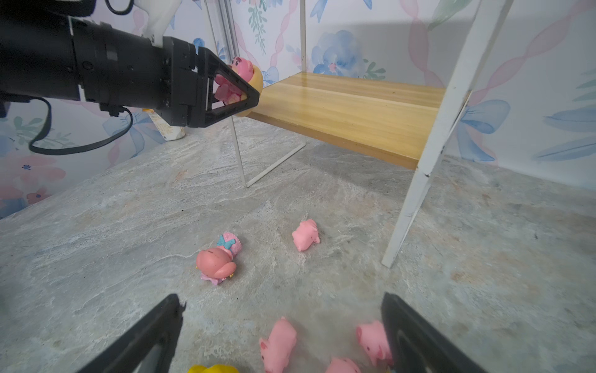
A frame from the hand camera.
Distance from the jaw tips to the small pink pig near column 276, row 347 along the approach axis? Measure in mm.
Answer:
54 mm.
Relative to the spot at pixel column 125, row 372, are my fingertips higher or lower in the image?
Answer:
Higher.
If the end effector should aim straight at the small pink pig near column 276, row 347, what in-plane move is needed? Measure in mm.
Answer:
Left: 9 mm, then down: 134 mm.
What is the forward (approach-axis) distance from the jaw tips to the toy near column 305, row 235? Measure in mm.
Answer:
179 mm.
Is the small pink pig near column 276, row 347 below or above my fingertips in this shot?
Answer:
Below.
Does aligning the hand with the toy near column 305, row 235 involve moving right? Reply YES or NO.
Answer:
YES.
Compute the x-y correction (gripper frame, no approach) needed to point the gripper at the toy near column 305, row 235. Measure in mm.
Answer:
Right: 27 mm, then down: 105 mm.
